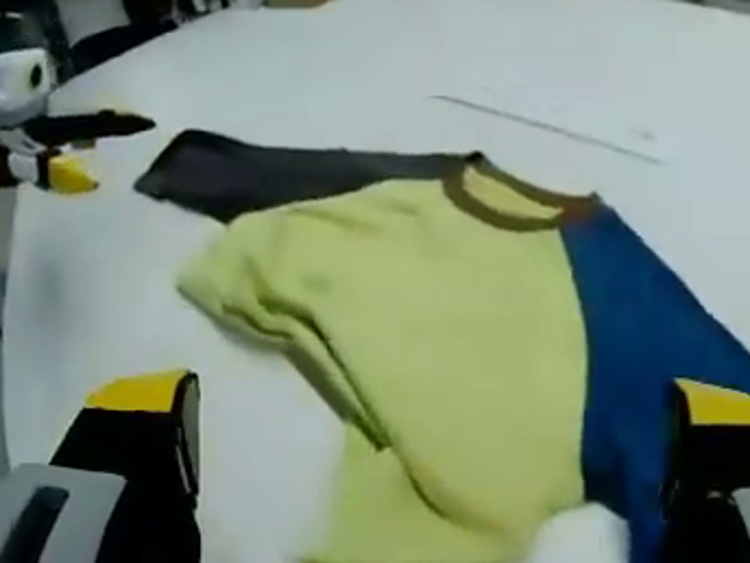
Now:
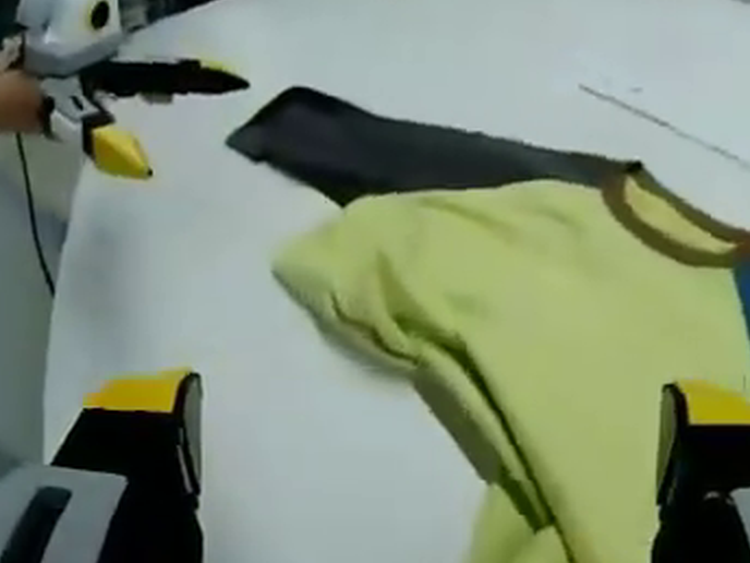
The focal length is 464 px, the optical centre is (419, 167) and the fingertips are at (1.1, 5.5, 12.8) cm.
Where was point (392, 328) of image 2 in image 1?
[261, 311]
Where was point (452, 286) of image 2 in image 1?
[306, 272]
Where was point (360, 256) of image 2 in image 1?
[234, 261]
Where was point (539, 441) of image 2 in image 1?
[376, 382]
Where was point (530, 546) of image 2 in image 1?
[376, 463]
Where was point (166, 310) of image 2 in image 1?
[97, 330]
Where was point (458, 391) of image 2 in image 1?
[312, 351]
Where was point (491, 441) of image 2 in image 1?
[340, 387]
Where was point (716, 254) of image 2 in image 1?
[543, 219]
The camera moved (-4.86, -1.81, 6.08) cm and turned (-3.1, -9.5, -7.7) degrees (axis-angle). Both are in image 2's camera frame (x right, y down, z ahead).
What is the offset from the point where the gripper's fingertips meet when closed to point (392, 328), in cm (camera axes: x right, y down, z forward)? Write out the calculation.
Match in image 1: (261, 311)
Lens distortion: large, but it has little effect on this depth
Without the rotation = (261, 311) rotated by (3.1, 9.5, 7.7) degrees = (329, 262)
Parallax in y = 262 − 328 = -66 px
Pixels from centre = 262 − 167 = 95 px
Depth = (focal length × move down − pixels from centre × move ahead) ÷ parallax = (464 × (-1.81) − 95 × 6.08) ÷ (-66) = (-839.84 − 577.6) ÷ (-66) = -1417.44 ÷ (-66) = 21.5 cm
Right of the camera ≈ -1.3 cm
Down from the camera ≈ 7.7 cm
From the fingertips = (right, down, depth) − fingertips = (-1.3, 7.7, 21.5) − (1.1, 5.5, 12.8) = (-2.4, 2.2, 8.7) cm
Is that point where the fingertips would close? no
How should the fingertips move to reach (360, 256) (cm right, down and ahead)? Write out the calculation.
Match in image 1: (234, 261)
Lens distortion: too large to triangulate
Depth by eye ≈ 29.2 cm
Right of the camera = (x − centre x) × depth ÷ focal length = (360 − 419) × 29.2 ÷ 464 = -3.7 cm
Down from the camera = (y − centre y) × depth ÷ focal length = (256 − 167) × 29.2 ÷ 464 = 5.6 cm
From the fingertips = (right, down, depth) − fingertips = (-3.7, 5.6, 29.2) − (1.1, 5.5, 12.8) = (-4.8, 0.1, 16.4) cm
Is that point where the fingertips would close? no
